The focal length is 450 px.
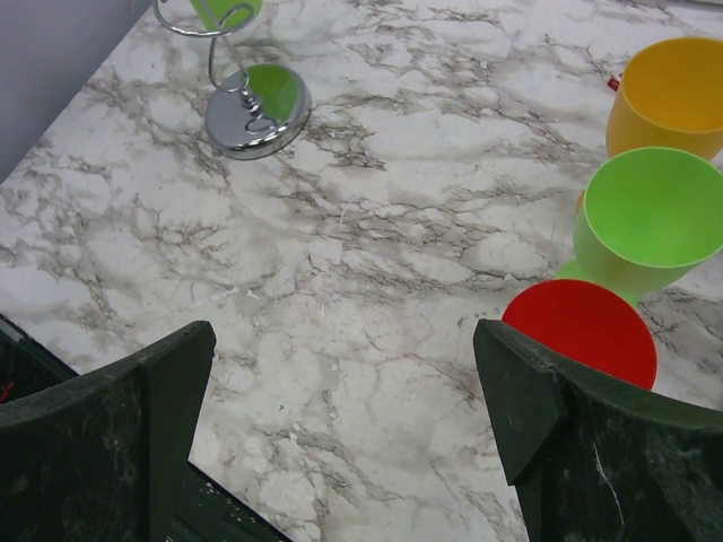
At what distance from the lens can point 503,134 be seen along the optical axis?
0.499m

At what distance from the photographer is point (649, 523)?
2.59 inches

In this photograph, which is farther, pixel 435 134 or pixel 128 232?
pixel 128 232

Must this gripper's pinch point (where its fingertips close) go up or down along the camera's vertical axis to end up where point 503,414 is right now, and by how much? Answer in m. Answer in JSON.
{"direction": "down", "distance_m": 0.021}

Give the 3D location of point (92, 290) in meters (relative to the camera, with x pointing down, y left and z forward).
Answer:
(0.022, 0.338, 0.549)

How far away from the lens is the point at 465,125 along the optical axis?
1.688 ft

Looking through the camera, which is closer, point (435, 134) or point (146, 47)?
point (435, 134)

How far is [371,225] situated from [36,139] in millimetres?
599

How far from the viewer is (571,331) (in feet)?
0.828

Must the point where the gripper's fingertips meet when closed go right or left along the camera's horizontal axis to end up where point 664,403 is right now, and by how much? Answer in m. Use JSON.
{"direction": "right", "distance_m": 0.059}

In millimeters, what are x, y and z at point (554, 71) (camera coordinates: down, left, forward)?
(-236, -223, 515)

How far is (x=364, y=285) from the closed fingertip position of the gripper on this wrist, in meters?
0.320

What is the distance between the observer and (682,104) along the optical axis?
0.311 metres

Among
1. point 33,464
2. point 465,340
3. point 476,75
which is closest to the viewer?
point 33,464

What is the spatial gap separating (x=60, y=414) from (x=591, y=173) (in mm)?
496

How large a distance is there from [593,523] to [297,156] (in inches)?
20.72

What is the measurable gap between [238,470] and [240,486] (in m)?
0.014

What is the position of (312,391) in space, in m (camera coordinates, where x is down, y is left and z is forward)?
(0.117, 0.051, 0.440)

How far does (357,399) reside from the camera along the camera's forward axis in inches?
16.80

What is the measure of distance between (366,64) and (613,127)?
1.176ft

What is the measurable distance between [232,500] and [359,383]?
0.164m

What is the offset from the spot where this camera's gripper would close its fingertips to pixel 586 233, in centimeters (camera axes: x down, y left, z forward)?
(-4.4, -14.8, 13.0)

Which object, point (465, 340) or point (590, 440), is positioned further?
point (465, 340)

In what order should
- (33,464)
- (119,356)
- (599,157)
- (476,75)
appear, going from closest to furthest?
(33,464) < (599,157) < (119,356) < (476,75)

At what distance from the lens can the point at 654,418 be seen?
2.57 inches

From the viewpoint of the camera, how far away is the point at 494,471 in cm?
37.8

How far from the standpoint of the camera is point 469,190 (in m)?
0.483
